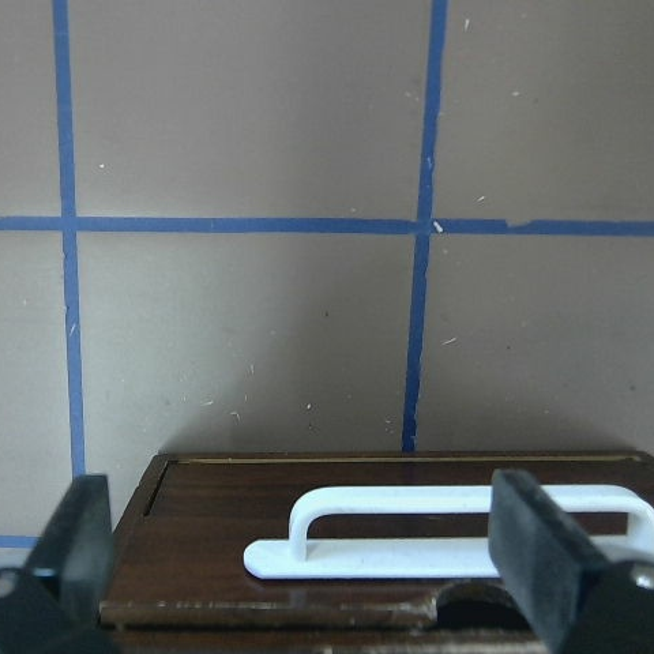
Query: From the wrist cam's point of view, where is the handle at [463, 530] relative to the gripper's aim, horizontally and vertically?
Result: 9.4cm to the right and 10.3cm down
Query: Suppose you drive the end effector forward by 9cm. Would you still come up short of the handle at [463, 530]?
Result: yes
